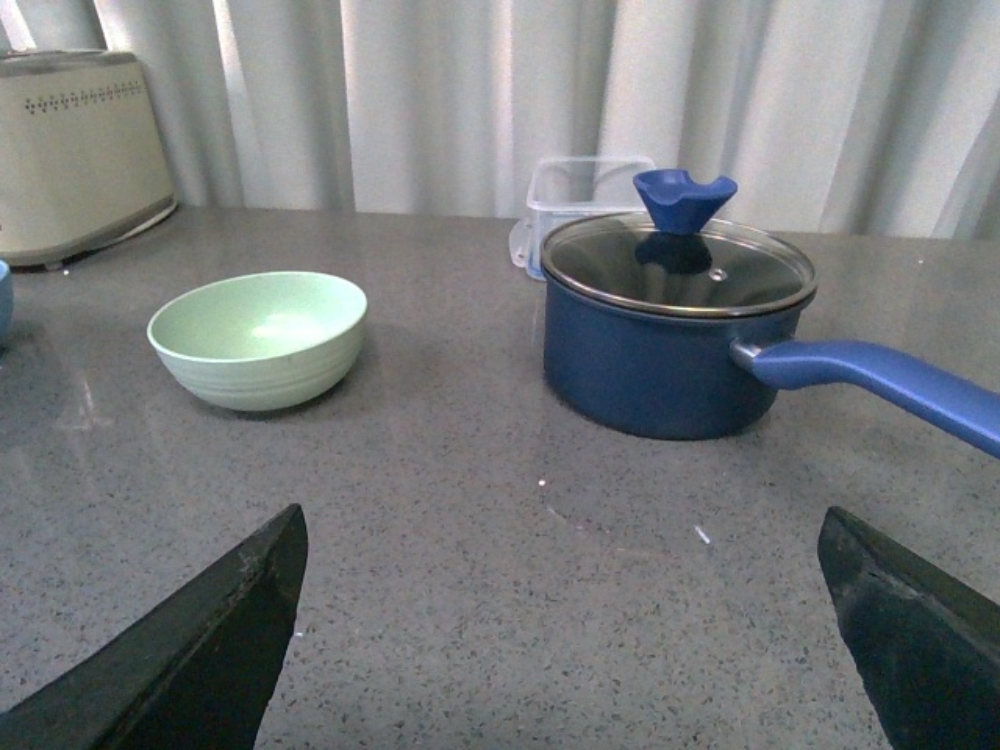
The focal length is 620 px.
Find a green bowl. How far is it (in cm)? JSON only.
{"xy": [258, 342], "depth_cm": 46.2}
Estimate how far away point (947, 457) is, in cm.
37.2
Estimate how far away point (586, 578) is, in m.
0.290
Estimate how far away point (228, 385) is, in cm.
36.2
